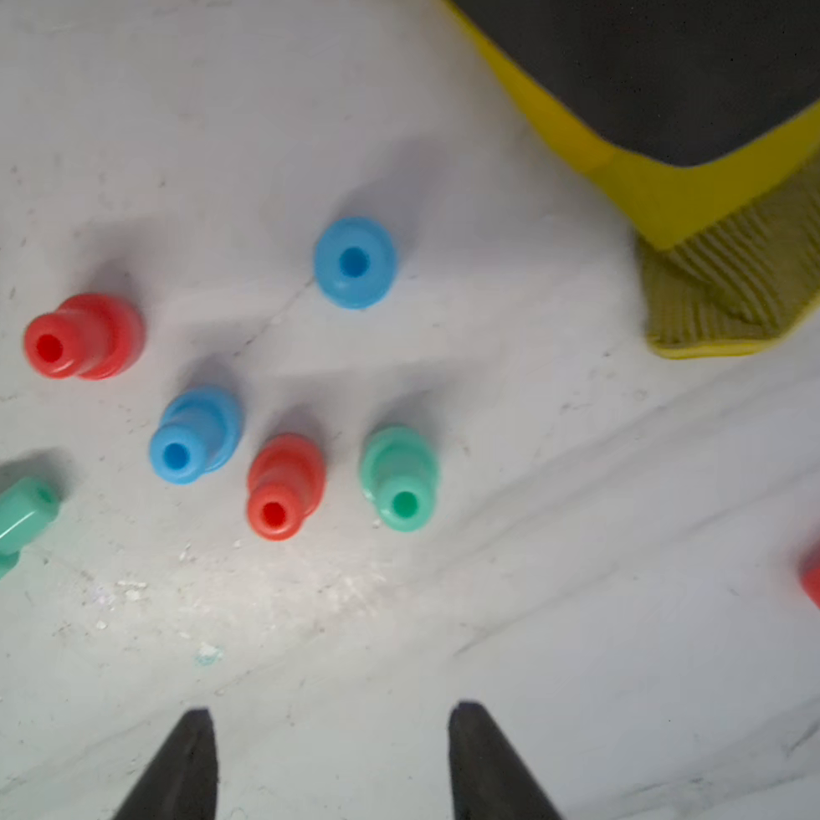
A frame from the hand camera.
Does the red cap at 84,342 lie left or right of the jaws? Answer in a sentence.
From the hand's current position, the red cap at 84,342 is to the left.

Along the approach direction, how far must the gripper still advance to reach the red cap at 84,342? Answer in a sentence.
The axial distance from the jaws to the red cap at 84,342 is 90 millimeters.

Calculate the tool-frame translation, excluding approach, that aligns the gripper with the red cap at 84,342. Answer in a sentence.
The in-plane displacement from the gripper axis to the red cap at 84,342 amounts to 72 millimeters left and 33 millimeters up.

